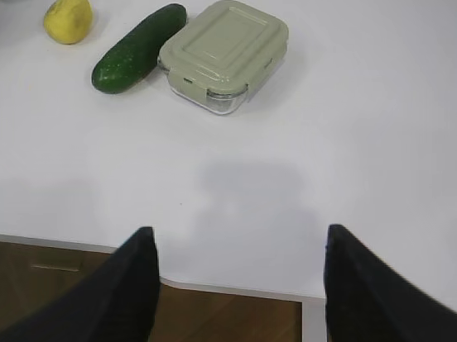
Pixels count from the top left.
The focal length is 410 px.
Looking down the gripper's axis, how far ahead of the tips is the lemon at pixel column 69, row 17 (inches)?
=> 16 inches.
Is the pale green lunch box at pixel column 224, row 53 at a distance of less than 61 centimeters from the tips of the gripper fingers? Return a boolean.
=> True
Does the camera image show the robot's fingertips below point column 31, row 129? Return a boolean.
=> True.
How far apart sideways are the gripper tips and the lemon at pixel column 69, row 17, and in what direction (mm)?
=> Left by 188 millimeters.
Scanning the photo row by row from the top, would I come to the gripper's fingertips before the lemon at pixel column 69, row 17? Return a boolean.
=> False.
